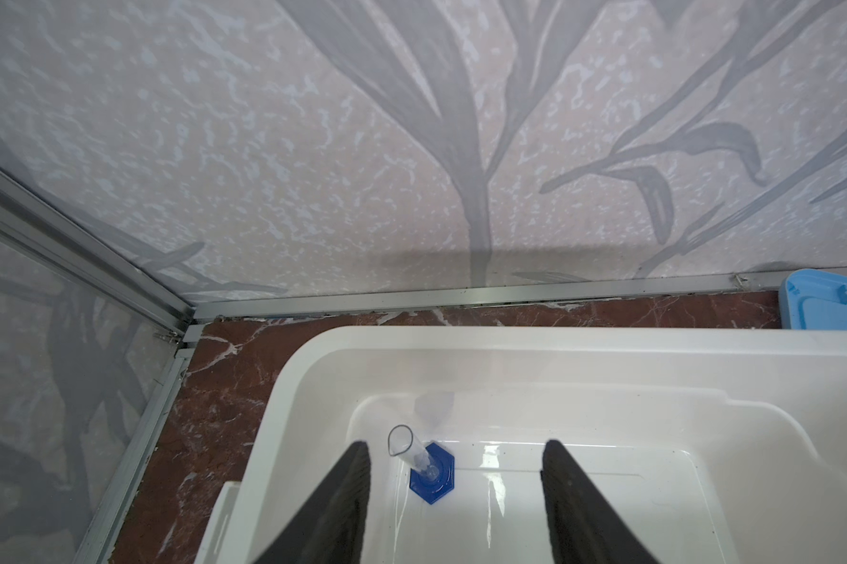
> Sideways direction to move the gripper away from the cylinder at (432, 474)?
Options: left | right
right
> Up or down: where is the cylinder at (432, 474) in the image relative to the white bin at (307, 369)?
Options: up | down
down
> which direction does the white bin at (307, 369) need to go to line up with the gripper, right or left as seen in the picture?
Options: left | right
right
> In terms of distance from the camera, is the white bin at (307, 369) closer or farther than the cylinder at (432, 474)?
Options: farther | closer
closer
